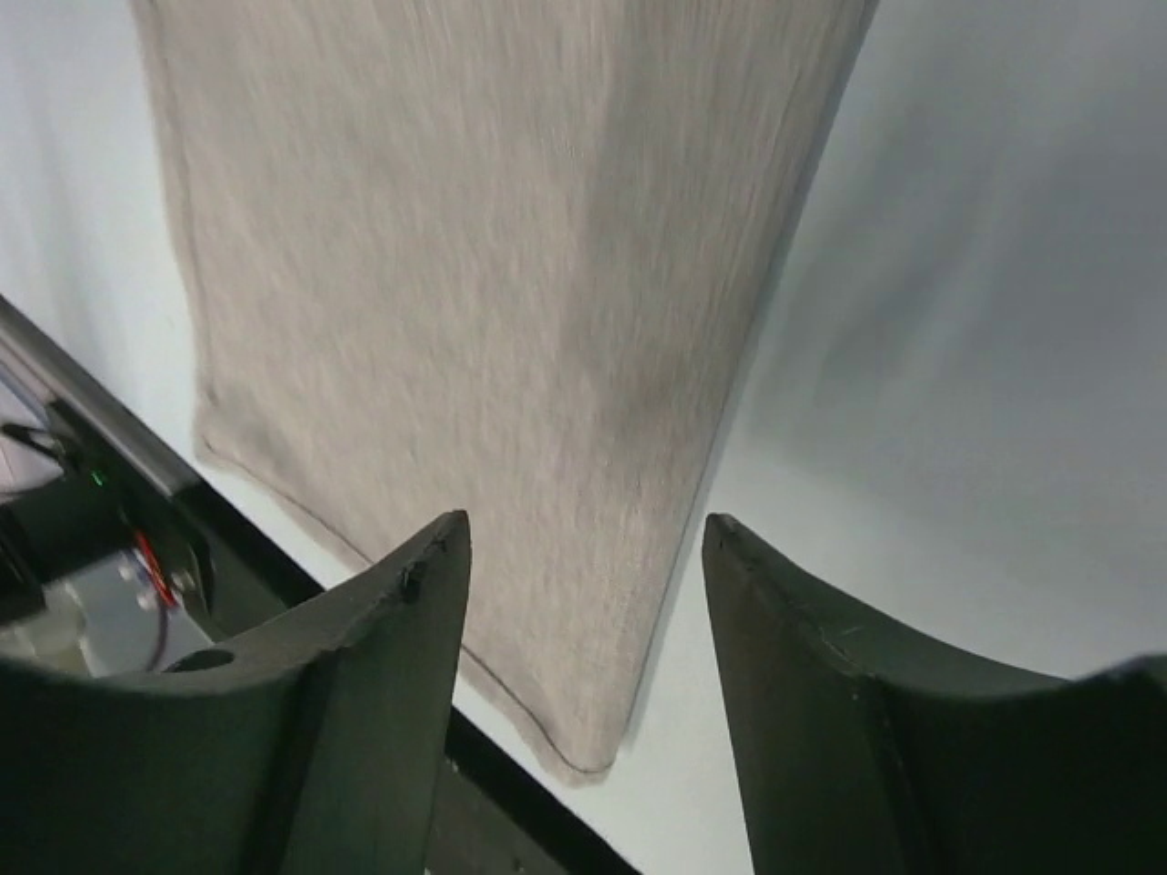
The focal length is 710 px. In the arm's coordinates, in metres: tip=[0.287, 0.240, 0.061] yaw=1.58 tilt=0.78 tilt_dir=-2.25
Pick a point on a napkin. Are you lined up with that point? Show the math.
Napkin: at (475, 329)
Spot straight below the gripper: (692, 436)
Error right in the image ≈ -0.075 m
Error up in the image ≈ 0.016 m
Image right, in the arm's axes = (cos(yaw), sin(yaw)) = (cos(1.58), sin(1.58)) = (-0.009, 1.000)
Image up, in the arm's axes = (-sin(yaw), cos(yaw)) = (-1.000, -0.009)
Move = error right · image right + error up · image up = -0.075 · (-0.009, 1.000) + 0.016 · (-1.000, -0.009) = (-0.015, -0.075) m
Target = tip + move = (0.287, 0.240) + (-0.015, -0.075) = (0.272, 0.165) m
Length of the move = √((-0.015)² + (-0.075)²) = 0.076 m
Lined up (within 0.02 m)? 0.076 ≥ 0.02, so no
